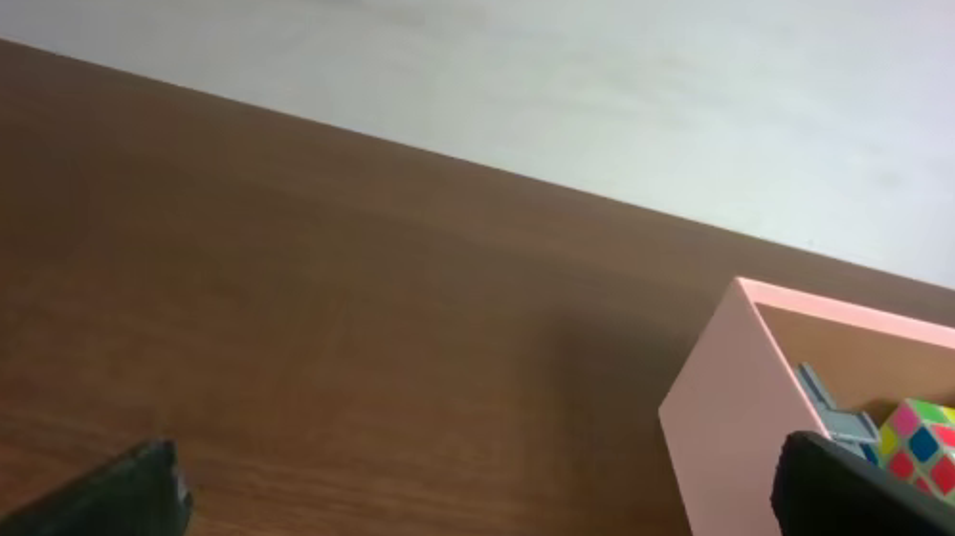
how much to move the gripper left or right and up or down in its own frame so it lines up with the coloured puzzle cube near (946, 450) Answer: Right by 24.0 cm, then down by 16.3 cm.
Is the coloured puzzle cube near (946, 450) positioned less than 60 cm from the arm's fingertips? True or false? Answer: True.
